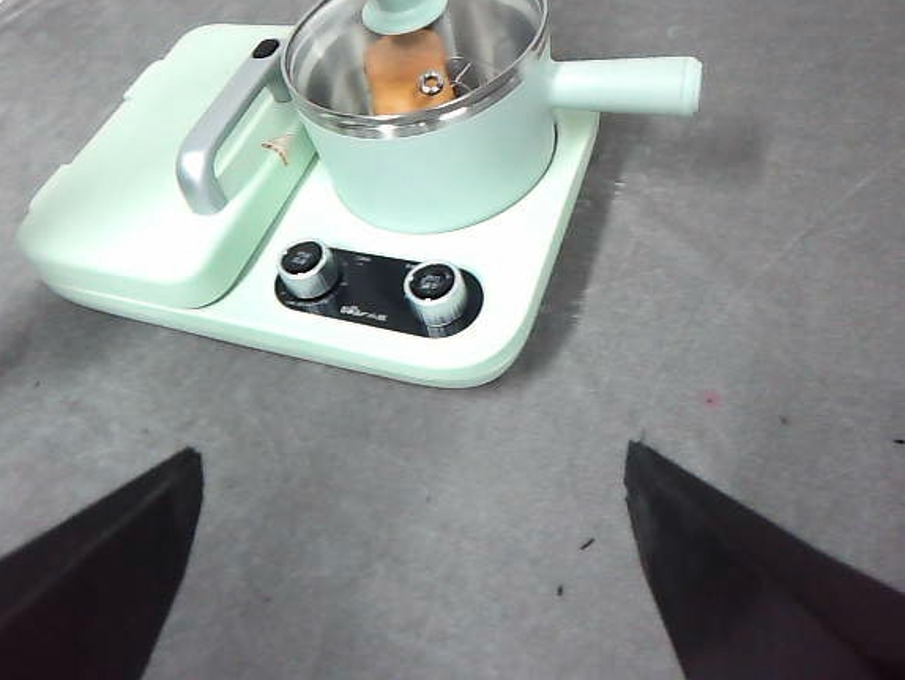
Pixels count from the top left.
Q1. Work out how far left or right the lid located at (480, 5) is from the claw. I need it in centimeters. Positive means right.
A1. +4.2

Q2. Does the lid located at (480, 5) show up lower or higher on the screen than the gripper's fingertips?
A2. higher

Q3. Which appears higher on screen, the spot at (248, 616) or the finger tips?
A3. the finger tips

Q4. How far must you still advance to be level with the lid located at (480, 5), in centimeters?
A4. 38.0

